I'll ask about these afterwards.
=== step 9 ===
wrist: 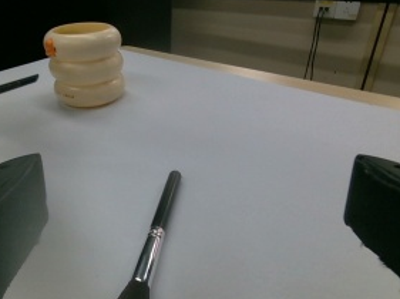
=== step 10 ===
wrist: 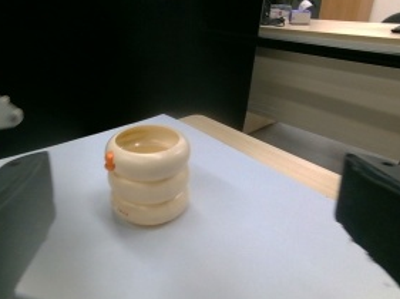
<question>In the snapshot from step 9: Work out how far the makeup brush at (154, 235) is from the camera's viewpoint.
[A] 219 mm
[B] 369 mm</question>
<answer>A</answer>
